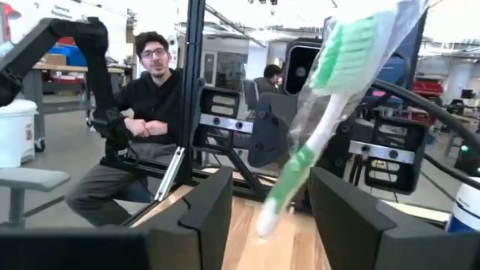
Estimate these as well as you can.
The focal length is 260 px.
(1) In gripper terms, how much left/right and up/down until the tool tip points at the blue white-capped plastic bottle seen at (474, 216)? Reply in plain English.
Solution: Getting the TCP in line with the blue white-capped plastic bottle seen at (474, 216) takes 286mm to the right and 163mm down.
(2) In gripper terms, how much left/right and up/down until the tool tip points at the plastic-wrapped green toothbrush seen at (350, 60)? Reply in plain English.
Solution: Getting the TCP in line with the plastic-wrapped green toothbrush seen at (350, 60) takes 21mm to the right and 49mm up.
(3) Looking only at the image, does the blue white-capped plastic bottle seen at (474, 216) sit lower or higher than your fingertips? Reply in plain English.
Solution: The blue white-capped plastic bottle seen at (474, 216) is lower in the image.
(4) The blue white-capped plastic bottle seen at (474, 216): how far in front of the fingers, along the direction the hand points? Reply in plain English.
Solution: The forward distance from the fingertips along the tool axis to the blue white-capped plastic bottle seen at (474, 216) is 179mm.
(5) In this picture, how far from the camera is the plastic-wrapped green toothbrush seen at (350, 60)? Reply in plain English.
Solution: From the viewpoint of this photo, the plastic-wrapped green toothbrush seen at (350, 60) is 79mm away.
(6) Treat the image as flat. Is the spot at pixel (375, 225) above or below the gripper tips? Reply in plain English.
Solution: The spot at pixel (375, 225) appears below the gripper tips in the image.
